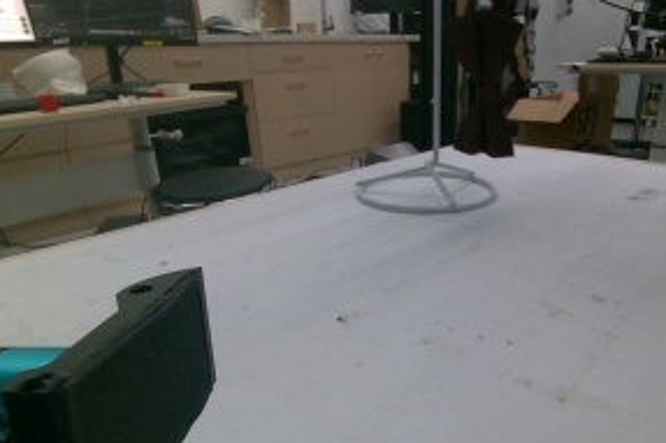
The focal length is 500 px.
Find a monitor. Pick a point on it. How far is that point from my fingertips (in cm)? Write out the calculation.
Where the fingertips would meet: pixel (443, 292), depth ≈ 11.2 cm
Monitor: pixel (121, 15), depth ≈ 165.0 cm
Forward = object depth - fingertip depth = 165.0 - 11.2 = 153.8 cm
Right of the fingertips ≈ -91.5 cm
Down from the fingertips ≈ -82.5 cm
Distance = √(forward² + right² + down²) = √(153.8² + (-91.5)² + (-82.5)²) = 197.1 cm
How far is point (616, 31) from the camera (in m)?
3.827
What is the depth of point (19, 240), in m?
2.111
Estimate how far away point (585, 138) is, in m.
2.442
